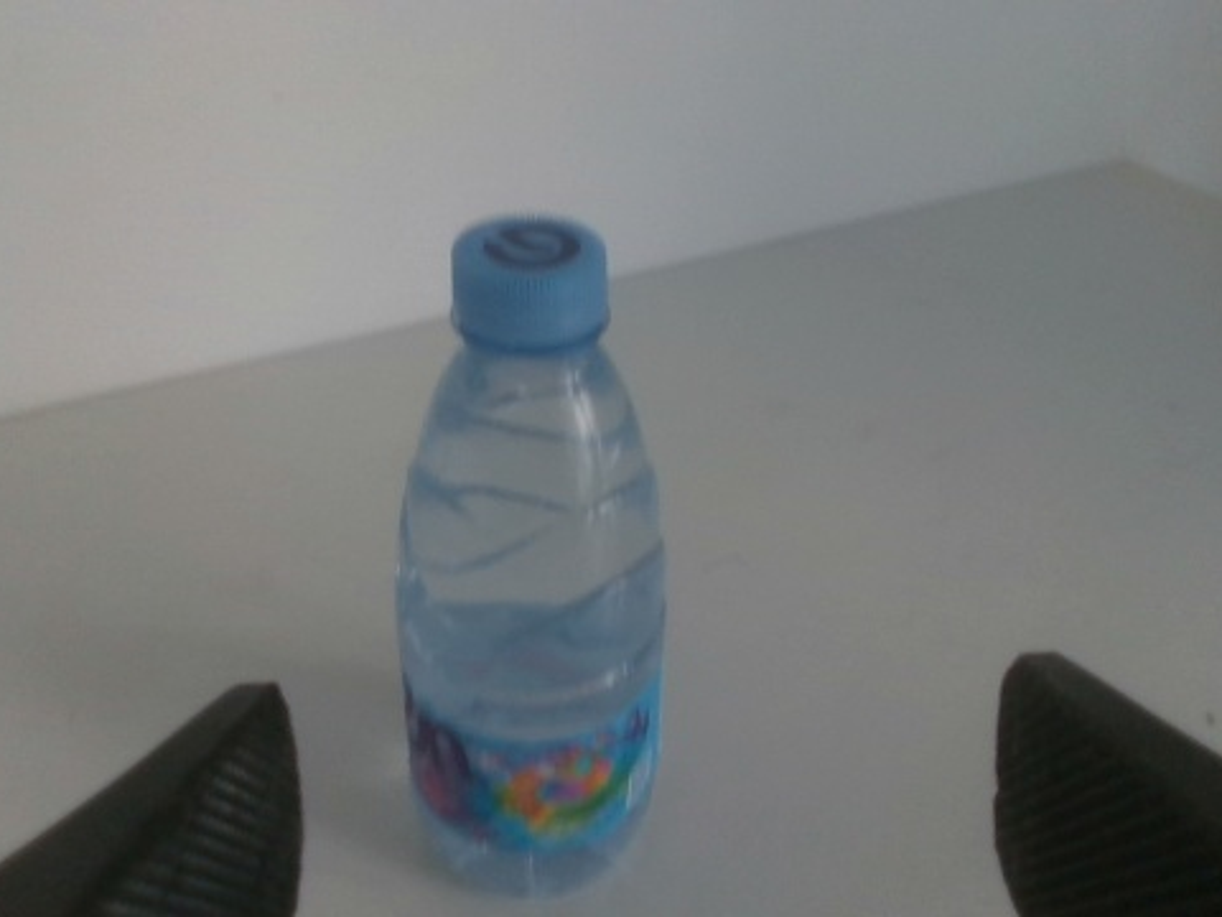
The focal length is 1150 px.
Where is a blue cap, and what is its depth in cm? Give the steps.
Position in the image: (528, 258)
Edges: (454, 284), (607, 284)
Size in the image = 607 - 454 = 153 px
Actual size ≈ 3.1 cm
Depth = focal length · actual size / size in the image = 1150 · 3.1 / 153 = 23.3 cm
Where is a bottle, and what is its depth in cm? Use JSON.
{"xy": [551, 775], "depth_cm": 28.0}
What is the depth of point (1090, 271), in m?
0.635
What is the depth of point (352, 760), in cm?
33.1
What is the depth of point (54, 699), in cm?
34.6
